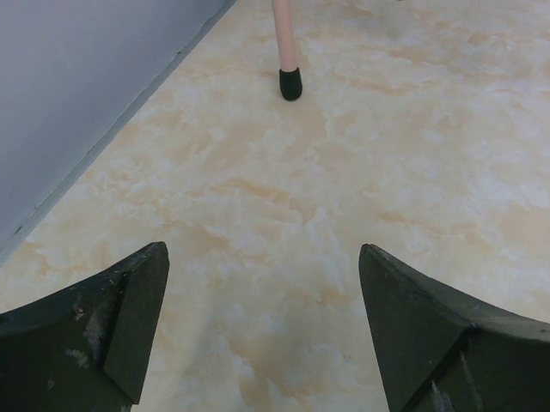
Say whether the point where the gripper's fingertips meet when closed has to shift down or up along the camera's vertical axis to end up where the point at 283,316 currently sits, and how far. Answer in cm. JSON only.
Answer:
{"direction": "down", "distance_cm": 4.9}

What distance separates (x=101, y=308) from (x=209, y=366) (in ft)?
0.49

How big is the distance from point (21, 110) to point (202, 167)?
163 millimetres

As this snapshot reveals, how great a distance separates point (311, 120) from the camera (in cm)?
31.7

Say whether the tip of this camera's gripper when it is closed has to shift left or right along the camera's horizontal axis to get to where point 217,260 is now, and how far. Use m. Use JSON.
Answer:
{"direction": "left", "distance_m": 0.034}

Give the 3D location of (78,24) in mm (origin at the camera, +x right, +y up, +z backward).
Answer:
(-176, 162, -322)

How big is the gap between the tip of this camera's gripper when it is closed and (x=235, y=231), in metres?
0.12

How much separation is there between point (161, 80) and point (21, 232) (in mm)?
194

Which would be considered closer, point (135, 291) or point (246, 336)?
point (135, 291)

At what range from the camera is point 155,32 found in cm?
40.5

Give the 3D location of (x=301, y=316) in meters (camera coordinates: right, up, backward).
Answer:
(0.016, -0.068, -0.230)

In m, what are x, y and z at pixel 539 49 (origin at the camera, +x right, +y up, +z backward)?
(0.238, 0.142, -0.342)

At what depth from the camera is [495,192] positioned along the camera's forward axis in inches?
10.47

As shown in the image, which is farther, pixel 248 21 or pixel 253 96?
pixel 248 21

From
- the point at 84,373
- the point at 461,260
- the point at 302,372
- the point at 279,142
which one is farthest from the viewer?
the point at 279,142

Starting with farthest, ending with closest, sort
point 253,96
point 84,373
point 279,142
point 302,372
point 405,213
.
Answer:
point 253,96 → point 279,142 → point 405,213 → point 302,372 → point 84,373

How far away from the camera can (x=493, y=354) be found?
0.209ft

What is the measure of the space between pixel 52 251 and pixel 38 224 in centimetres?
3.3

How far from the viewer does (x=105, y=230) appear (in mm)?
275

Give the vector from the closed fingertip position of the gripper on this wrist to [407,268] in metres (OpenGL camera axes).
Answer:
(0.047, 0.000, 0.033)

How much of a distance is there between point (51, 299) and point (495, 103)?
34.2 centimetres

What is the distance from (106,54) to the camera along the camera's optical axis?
358 millimetres

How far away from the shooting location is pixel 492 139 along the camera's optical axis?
0.956 feet

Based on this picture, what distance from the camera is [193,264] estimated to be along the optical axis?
254 mm

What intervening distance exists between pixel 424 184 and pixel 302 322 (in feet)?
0.44

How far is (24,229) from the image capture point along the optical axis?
1.036ft
